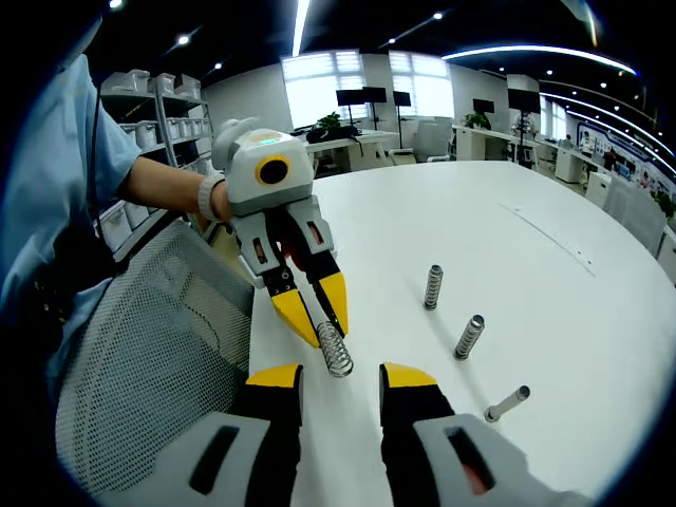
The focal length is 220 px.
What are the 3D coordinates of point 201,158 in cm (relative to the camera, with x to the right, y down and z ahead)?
(-175.5, -127.0, 215.3)

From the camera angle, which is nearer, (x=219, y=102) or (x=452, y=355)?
(x=452, y=355)

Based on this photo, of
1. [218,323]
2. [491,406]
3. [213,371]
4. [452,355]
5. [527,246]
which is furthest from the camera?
[527,246]

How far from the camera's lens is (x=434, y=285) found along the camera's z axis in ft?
0.740

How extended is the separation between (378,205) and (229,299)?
1.233 ft

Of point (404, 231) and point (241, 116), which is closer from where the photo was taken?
point (404, 231)

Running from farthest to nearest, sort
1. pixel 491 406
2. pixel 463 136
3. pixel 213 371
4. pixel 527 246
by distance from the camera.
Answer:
pixel 463 136, pixel 527 246, pixel 213 371, pixel 491 406

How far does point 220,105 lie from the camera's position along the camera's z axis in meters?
3.119

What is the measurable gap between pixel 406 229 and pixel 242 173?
32.2 centimetres

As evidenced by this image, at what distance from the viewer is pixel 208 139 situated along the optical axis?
102.05 inches

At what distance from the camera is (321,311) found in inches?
10.78

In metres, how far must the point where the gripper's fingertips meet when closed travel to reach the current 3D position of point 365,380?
0.087

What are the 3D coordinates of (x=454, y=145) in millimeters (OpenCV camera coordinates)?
(2018, -2081, 3245)

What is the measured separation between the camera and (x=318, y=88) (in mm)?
3363

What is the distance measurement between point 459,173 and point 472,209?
1.035 ft

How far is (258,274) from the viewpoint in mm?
164

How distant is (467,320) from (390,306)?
0.318 ft

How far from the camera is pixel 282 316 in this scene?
0.528ft

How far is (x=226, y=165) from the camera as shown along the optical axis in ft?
0.521

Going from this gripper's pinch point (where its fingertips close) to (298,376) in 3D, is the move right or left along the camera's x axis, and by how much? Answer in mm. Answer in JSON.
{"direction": "left", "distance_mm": 25}

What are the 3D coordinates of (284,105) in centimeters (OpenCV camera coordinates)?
(-111.1, -300.5, 342.4)

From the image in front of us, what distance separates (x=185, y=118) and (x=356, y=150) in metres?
2.105

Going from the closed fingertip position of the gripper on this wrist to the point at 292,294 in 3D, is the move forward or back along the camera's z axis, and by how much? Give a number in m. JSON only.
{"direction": "forward", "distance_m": 0.036}

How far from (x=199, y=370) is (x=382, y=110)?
16.068ft

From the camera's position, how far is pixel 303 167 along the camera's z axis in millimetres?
170

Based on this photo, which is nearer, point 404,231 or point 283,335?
point 283,335

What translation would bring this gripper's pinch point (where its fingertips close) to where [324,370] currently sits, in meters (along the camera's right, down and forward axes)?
(-0.022, 0.049, 0.081)
